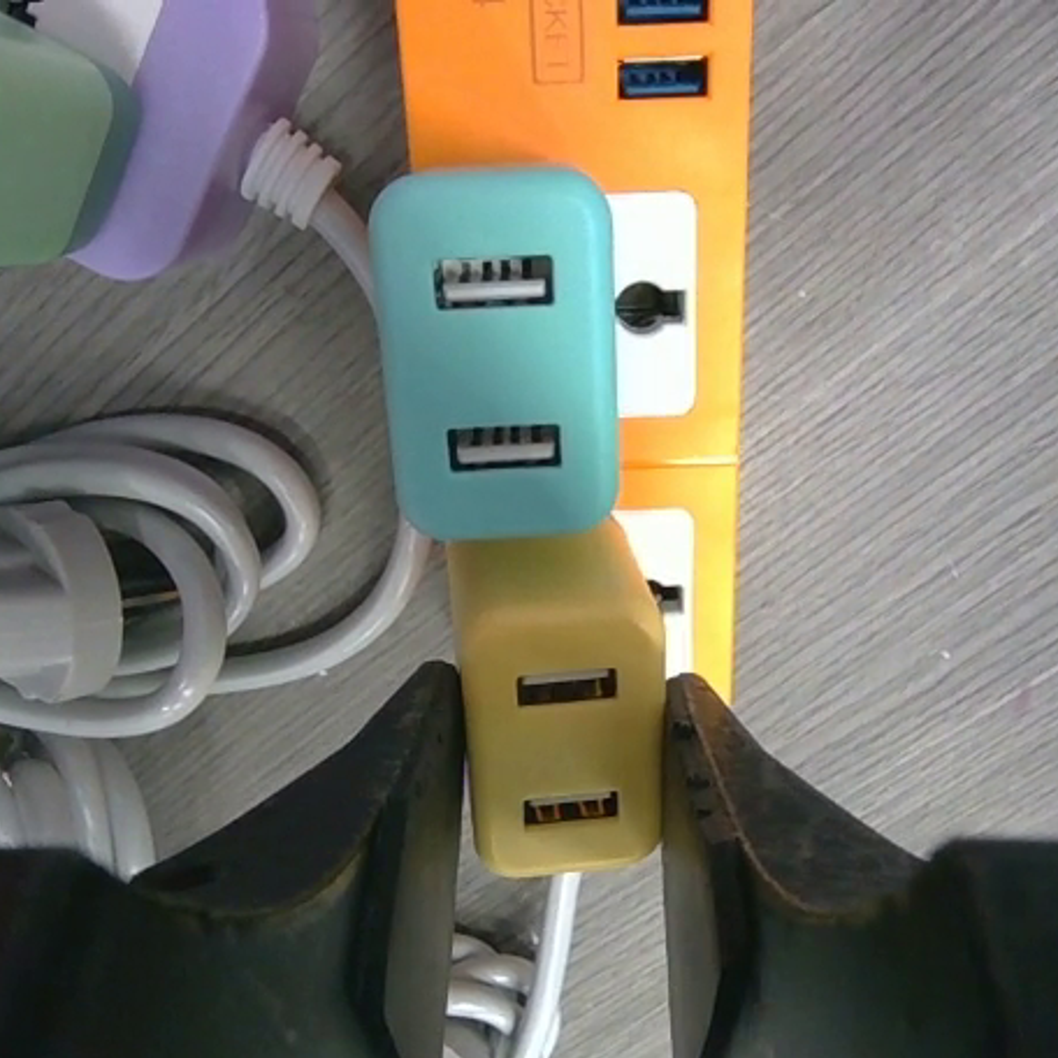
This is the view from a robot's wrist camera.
Question: From the camera's view, which of left or right makes the statement 'the purple power strip lies to the ___ of the teal plug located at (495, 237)' untrue?
Answer: right

Question: If the picture were gradually cropped from its right side, which of the teal plug or the purple power strip would survive longer?
Answer: the purple power strip

